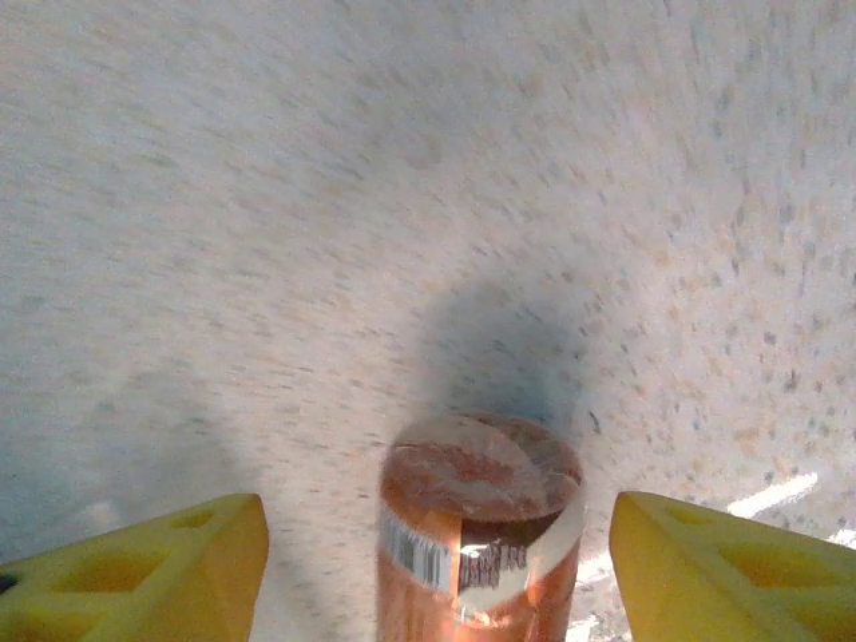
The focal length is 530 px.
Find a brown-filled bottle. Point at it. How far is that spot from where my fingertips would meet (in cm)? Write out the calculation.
Where the fingertips would meet: at (437, 520), depth ≈ 9.3 cm
Brown-filled bottle: at (483, 504), depth ≈ 12.6 cm
Ahead = object depth − fingertip depth = 12.6 − 9.3 = 3.3 cm
Right of the fingertips ≈ 1.2 cm
Down from the fingertips ≈ 0.8 cm
Straight-line distance = √(ahead² + right² + down²) = √(3.3² + 1.2² + 0.8²) = 3.6 cm
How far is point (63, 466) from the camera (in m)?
0.249
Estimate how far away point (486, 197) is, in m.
0.176
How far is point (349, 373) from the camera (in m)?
0.198
